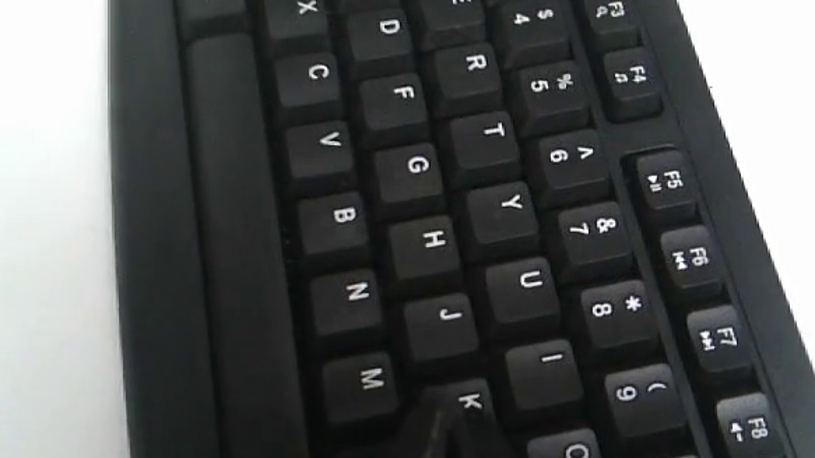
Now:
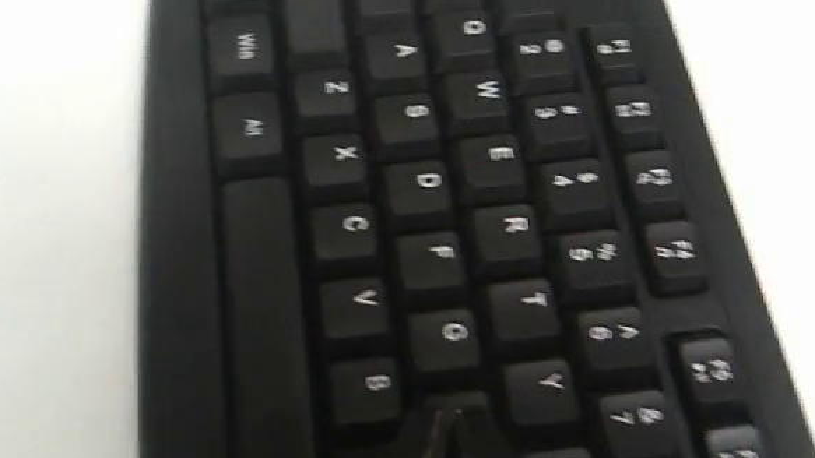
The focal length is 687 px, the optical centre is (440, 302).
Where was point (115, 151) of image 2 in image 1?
[76, 30]
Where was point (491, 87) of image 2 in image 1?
out of view
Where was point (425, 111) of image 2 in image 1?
out of view
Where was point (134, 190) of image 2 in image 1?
[98, 65]
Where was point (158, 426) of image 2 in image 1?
[138, 272]
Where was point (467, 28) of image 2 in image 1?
out of view
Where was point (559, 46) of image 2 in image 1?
out of view
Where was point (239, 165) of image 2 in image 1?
[197, 24]
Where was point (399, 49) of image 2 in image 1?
out of view
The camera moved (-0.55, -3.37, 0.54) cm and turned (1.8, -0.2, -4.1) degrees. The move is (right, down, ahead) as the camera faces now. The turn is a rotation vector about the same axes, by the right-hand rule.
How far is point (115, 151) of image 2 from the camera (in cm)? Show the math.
Same point in image 1: (76, 30)
Lens distortion: small
Without the rotation = (76, 30) rotated by (-1.8, 0.2, 4.1) degrees = (103, 30)
Parallax in y = 30 - 151 = -121 px
Pixels from centre = 30 - 302 = -272 px
Depth = (focal length * move down - pixels from centre * move ahead) / parallax = (687 * (-3.37) - (-272) * 0.54) / (-121) = (-2315.19 - (-146.88)) / (-121) = -2168.31 / (-121) = 17.9 cm
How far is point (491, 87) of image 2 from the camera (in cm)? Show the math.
Same point in image 1: out of view, so can't triangulate
Depth ~ 17.6 cm
